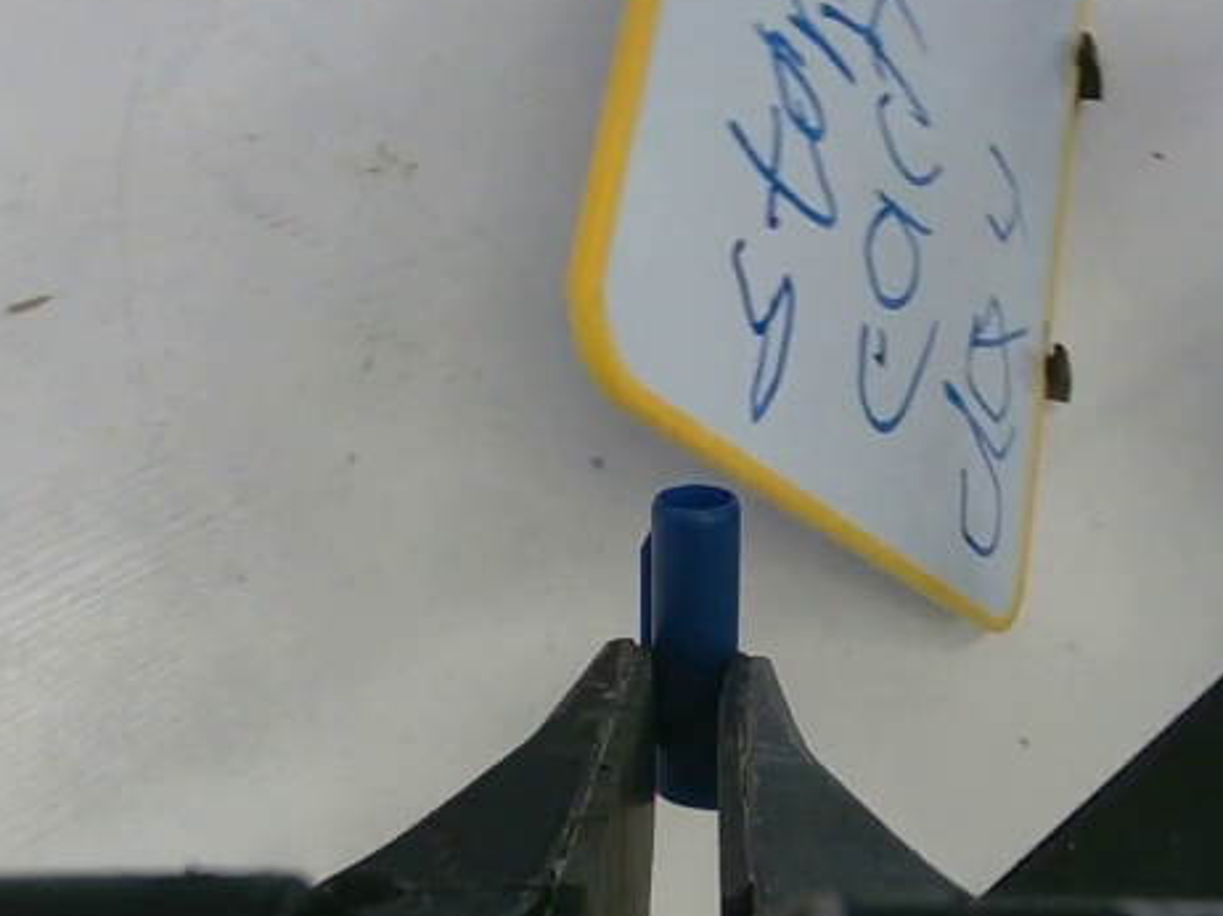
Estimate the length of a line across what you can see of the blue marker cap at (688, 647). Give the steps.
Real size ~ 1.1 cm
Edge pixels: (649, 647), (737, 647)
Size in pixels = 737 - 649 = 88 px
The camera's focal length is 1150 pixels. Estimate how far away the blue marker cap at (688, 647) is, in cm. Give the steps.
Distance from the camera = focal length * real size / size in pixels = 1150 * 1.1 / 88 = 14.4 cm
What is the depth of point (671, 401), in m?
0.263
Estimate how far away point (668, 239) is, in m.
0.262
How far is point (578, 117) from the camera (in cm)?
43.8
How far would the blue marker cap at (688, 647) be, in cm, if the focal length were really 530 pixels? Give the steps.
Distance from the camera = focal length * real size / size in pixels = 530 * 1.1 / 88 = 6.6 cm
